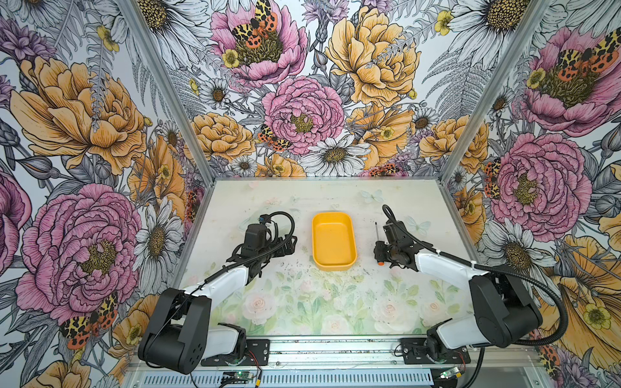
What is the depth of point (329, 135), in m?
1.09
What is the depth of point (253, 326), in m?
0.81
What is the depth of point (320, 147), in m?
1.14
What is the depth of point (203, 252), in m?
0.98
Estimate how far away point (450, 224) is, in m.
1.08
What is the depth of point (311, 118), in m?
1.03
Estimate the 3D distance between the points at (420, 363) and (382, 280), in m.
0.27
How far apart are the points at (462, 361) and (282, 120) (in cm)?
104.9
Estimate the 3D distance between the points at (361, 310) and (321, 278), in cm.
17.7
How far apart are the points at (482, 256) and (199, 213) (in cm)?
125.8
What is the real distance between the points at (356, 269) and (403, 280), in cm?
17.2
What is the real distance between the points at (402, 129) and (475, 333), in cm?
80.3
